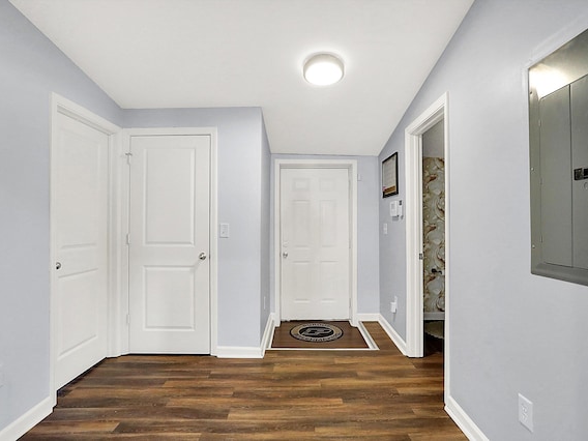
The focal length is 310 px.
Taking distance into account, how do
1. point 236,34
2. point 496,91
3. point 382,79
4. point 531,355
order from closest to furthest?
point 531,355 < point 496,91 < point 236,34 < point 382,79

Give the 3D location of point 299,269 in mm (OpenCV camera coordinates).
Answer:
(73, 616, 3878)

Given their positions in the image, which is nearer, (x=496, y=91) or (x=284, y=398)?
(x=496, y=91)

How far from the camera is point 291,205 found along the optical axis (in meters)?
3.87

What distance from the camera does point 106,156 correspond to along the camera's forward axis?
2703 millimetres

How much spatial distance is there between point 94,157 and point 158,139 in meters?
0.53

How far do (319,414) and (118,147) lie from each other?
2671mm

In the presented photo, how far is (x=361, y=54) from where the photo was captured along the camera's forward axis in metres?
2.16

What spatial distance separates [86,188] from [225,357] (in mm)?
1807

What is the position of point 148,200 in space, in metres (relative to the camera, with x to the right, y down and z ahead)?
(-1.31, -0.18, 2.80)

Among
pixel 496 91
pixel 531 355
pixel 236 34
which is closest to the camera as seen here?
pixel 531 355

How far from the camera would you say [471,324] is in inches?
69.6

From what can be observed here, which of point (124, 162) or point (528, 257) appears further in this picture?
point (124, 162)

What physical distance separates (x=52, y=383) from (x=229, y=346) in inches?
48.5

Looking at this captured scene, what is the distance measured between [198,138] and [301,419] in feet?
7.70

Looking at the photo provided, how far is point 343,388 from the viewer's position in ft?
7.33

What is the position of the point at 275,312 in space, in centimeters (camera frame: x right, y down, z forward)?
(-22, 112, 378)

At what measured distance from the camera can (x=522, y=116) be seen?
1379 mm

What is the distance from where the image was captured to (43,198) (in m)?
1.94

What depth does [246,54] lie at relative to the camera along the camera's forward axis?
2.16 meters

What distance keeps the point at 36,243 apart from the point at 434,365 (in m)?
3.02

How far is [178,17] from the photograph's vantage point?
1.85 m
